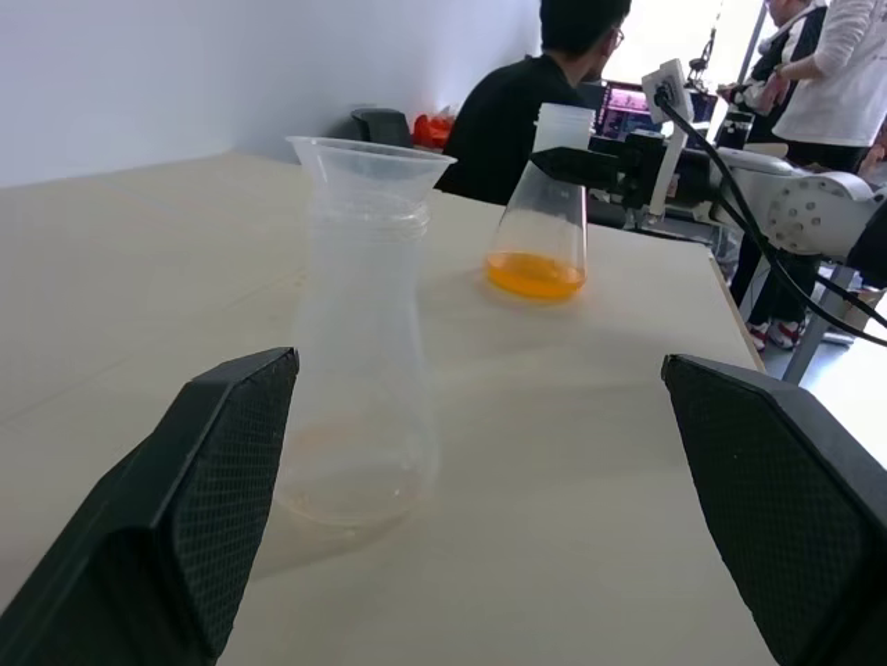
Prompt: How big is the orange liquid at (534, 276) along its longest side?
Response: It comes to about 8.2 centimeters.

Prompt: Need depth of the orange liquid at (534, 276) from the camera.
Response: The depth is 44.9 centimeters.

